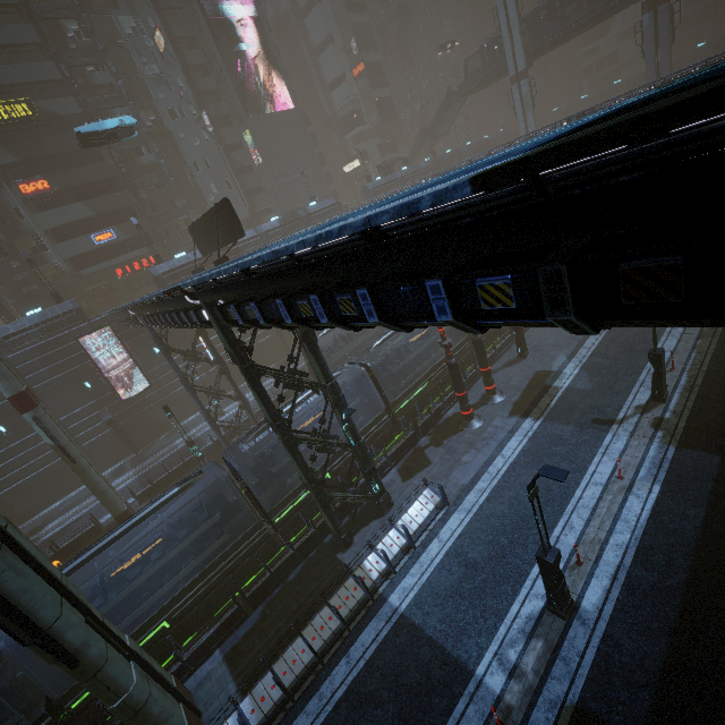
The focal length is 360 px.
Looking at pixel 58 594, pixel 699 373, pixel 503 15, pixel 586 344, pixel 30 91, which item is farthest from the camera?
pixel 503 15

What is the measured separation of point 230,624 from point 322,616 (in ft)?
13.4

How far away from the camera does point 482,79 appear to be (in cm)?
5081

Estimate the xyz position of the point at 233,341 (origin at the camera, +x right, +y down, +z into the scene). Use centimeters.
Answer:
(-413, -67, 1163)

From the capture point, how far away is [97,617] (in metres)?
9.68

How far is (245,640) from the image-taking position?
13.4 metres

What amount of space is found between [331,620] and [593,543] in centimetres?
908

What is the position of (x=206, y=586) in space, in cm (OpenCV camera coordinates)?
(-624, 896, 1452)

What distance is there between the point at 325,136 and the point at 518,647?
8818 centimetres

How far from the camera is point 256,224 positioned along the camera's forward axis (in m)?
53.5

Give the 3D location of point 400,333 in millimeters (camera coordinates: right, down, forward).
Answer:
(3106, -2364, 29672)

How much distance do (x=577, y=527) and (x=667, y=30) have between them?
51025 mm

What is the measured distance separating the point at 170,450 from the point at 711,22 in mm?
125534

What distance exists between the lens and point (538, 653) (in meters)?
9.90

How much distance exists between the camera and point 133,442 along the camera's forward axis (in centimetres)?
3319

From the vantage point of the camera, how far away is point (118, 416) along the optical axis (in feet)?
107

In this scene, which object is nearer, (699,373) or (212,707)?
(212,707)

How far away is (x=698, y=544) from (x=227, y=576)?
1652 centimetres

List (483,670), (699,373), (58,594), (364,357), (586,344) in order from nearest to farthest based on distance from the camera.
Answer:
1. (58,594)
2. (483,670)
3. (699,373)
4. (586,344)
5. (364,357)

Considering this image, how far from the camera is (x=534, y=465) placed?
50.9ft

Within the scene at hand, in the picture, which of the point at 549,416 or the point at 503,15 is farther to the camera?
the point at 503,15

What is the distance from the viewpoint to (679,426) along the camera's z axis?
14531 mm

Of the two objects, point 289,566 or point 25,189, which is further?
point 25,189
